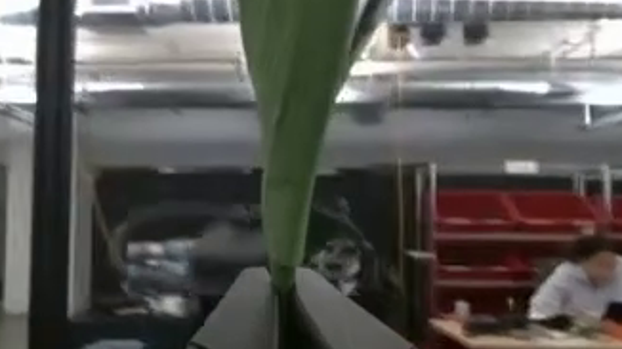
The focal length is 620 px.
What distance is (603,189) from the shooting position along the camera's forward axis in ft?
15.509

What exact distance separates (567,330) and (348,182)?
204.1cm

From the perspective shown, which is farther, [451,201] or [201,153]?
[201,153]

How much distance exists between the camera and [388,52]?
502.6cm

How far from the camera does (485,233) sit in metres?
4.407

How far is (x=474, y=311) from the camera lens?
3916 mm

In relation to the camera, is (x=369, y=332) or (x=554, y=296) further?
(x=554, y=296)

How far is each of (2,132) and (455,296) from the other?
12.070 feet

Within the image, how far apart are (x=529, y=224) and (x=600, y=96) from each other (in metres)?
1.422

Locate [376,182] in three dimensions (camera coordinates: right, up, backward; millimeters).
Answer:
(491, -63, -4933)

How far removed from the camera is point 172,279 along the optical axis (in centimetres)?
273.6

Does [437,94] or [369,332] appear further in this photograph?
[437,94]

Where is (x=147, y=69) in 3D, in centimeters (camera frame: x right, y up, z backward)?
(-132.2, 84.5, -483.3)

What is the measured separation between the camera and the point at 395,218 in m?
4.844

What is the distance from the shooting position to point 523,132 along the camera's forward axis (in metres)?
5.071

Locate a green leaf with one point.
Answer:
[306,12]

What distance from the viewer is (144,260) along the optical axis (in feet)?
8.988

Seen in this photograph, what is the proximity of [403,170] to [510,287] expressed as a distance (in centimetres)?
119.0
